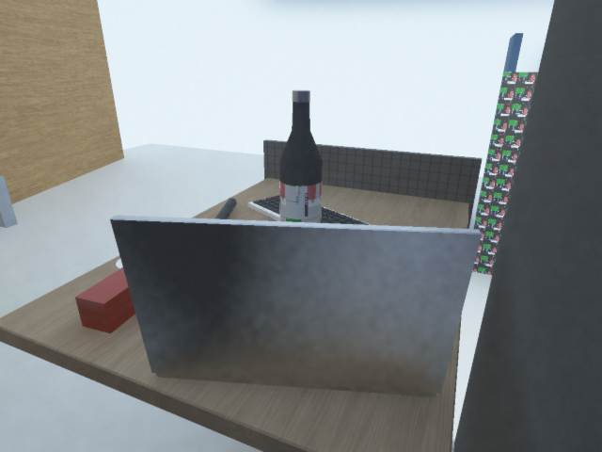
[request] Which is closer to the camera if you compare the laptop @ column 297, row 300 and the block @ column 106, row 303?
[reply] laptop
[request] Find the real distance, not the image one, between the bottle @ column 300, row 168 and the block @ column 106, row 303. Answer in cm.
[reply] 35.1
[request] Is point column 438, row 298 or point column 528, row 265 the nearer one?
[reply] point column 438, row 298
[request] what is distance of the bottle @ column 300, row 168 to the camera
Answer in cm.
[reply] 64.1
